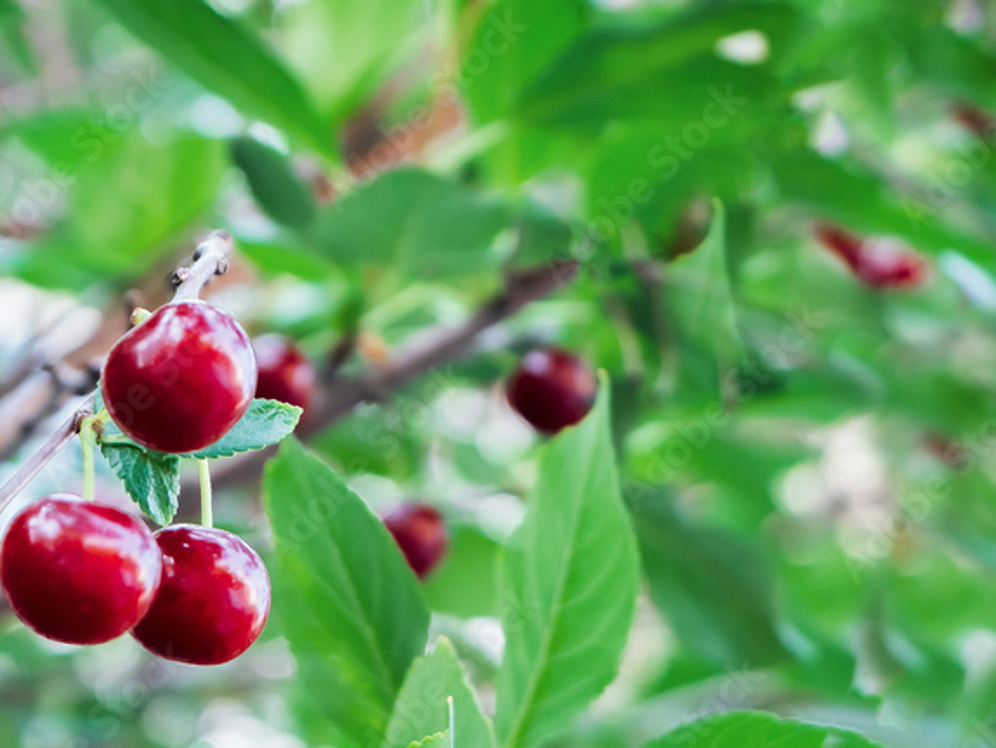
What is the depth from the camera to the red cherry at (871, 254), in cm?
48.2
